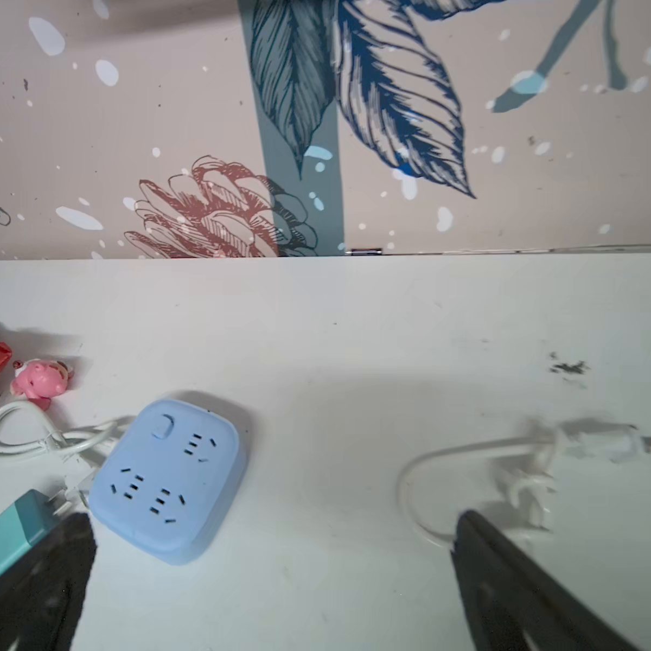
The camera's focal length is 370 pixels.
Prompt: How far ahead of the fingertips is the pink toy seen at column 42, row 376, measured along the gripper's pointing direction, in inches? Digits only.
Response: 9.0

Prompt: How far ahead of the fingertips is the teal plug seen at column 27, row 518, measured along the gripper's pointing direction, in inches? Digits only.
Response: 4.6

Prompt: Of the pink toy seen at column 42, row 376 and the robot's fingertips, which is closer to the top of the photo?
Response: The pink toy seen at column 42, row 376.

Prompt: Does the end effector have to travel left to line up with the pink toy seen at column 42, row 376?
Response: Yep.

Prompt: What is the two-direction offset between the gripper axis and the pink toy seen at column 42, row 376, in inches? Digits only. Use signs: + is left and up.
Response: (8.6, -4.5)

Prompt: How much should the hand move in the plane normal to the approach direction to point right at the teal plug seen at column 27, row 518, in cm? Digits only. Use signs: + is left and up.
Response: (17.8, -15.5)

